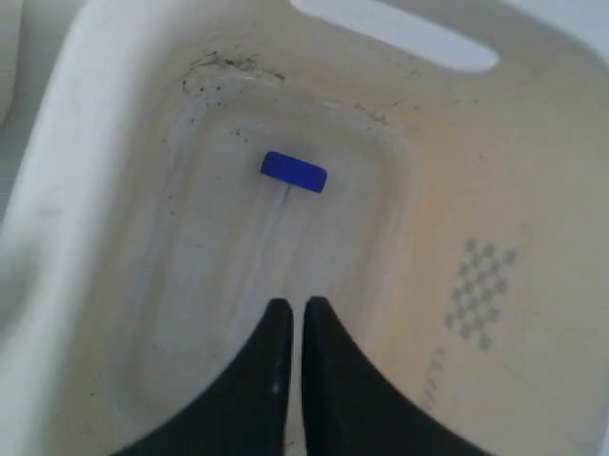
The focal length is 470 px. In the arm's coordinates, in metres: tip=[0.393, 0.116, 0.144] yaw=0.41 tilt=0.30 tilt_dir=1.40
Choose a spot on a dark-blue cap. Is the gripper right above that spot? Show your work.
Dark-blue cap: at (294, 172)
Spot straight below the gripper: (255, 239)
Error right in the image ≈ 0.020 m
Error up in the image ≈ 0.037 m
Image right, in the arm's axes = (cos(yaw), sin(yaw)) = (cos(0.41), sin(0.41)) = (0.917, 0.399)
Image up, in the arm's axes = (-sin(yaw), cos(yaw)) = (-0.399, 0.917)
Move = error right * image right + error up * image up = 0.020 * (0.917, 0.399) + 0.037 * (-0.399, 0.917) = (0.004, 0.042) m
Goal = tip + move = (0.393, 0.116) + (0.004, 0.042) = (0.397, 0.158) m
Length of the move = sqrt(0.004^2 + 0.042^2) = 0.042 m
Lined up (within 0.02 m)? 0.042 >= 0.02, so no
